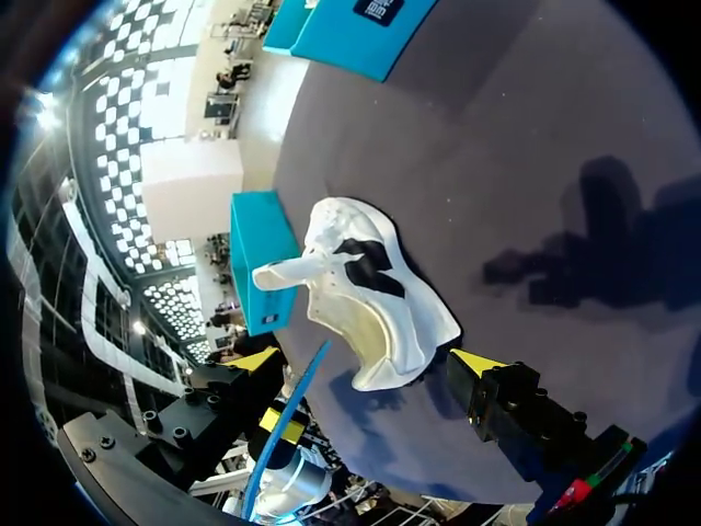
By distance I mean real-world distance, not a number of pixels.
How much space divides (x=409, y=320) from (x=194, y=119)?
7.74 meters

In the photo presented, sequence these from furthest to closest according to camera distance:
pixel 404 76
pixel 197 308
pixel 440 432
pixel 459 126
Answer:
pixel 197 308 → pixel 440 432 → pixel 404 76 → pixel 459 126

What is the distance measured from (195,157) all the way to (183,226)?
1852 mm

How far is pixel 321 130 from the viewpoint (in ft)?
1.29

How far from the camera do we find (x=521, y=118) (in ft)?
0.46

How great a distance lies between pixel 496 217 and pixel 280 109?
3.68 meters

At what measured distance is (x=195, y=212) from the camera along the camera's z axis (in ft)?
15.12

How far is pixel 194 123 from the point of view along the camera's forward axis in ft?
13.97

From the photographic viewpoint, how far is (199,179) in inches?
163.39

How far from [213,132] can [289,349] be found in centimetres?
735.3

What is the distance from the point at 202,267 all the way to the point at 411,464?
26.499 ft

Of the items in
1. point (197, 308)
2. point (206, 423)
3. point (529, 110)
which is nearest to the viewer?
point (206, 423)

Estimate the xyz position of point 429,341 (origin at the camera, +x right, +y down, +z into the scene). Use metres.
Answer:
(0.066, 0.075, 0.224)

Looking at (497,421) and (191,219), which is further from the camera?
(191,219)

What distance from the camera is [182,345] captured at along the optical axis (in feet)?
18.56

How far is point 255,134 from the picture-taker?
12.471 ft

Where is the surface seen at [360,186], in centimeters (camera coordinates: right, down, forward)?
(-0.7, -12.4, 33.2)

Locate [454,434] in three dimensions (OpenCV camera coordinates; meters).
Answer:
(0.131, 0.246, 0.260)

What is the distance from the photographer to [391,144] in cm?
26.8

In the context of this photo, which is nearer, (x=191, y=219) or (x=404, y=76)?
(x=404, y=76)

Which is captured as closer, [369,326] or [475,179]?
[475,179]

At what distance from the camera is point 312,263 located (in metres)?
0.24

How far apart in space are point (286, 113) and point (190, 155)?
3.97 m
